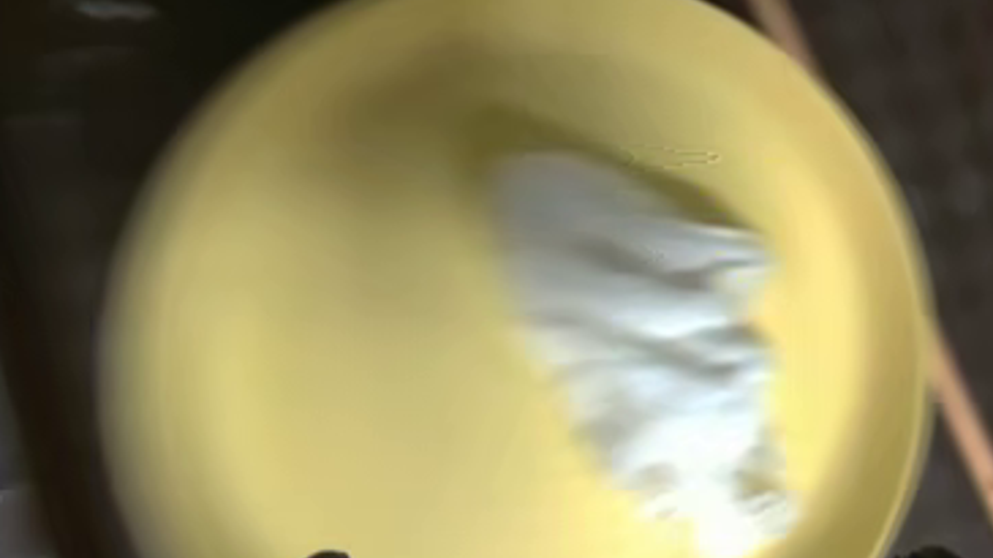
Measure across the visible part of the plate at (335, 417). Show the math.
Actual span ≈ 19.5 cm
Opposite edges: (102, 364), (926, 364)
Apparent span = 926 − 102 = 824 px
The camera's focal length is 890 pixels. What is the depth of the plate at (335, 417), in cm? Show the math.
Depth = focal length × actual span ÷ apparent span = 890 × 19.5 ÷ 824 = 21.1 cm
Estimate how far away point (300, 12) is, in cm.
21.5
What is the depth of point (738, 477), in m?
0.220
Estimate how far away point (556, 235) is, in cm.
21.0
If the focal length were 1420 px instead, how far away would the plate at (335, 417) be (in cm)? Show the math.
Depth = focal length × actual span ÷ apparent span = 1420 × 19.5 ÷ 824 = 33.6 cm
